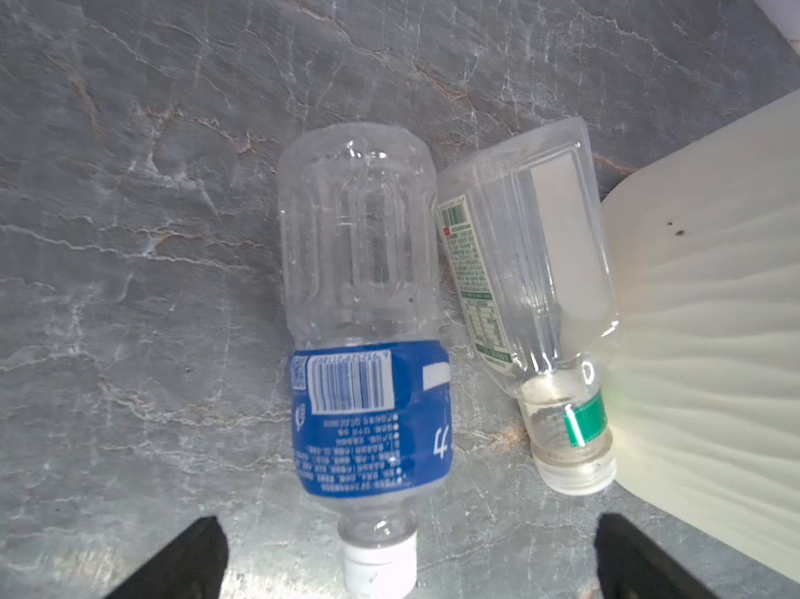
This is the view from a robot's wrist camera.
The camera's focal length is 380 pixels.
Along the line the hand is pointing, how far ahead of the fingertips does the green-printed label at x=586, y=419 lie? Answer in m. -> 0.078
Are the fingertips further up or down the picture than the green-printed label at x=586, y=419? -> Down
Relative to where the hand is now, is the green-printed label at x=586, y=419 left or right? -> right
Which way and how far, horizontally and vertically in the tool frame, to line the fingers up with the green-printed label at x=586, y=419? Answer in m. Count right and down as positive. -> 0.088, 0.028
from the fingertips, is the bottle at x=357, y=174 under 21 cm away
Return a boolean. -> True
